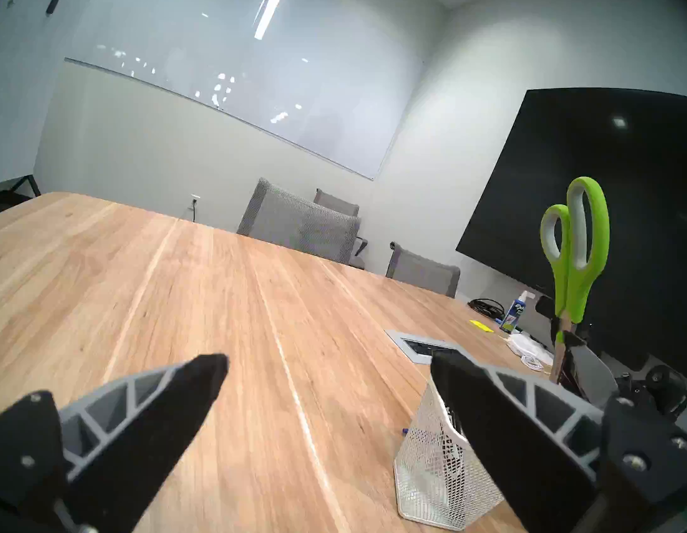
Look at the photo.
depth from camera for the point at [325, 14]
7.4 ft
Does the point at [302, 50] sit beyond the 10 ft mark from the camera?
no
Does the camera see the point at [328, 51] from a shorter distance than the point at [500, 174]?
no
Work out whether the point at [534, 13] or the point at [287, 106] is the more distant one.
the point at [287, 106]
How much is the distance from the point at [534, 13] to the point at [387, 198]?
5.6 ft
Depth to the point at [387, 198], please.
8.6 ft
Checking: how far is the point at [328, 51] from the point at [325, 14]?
1.0 ft
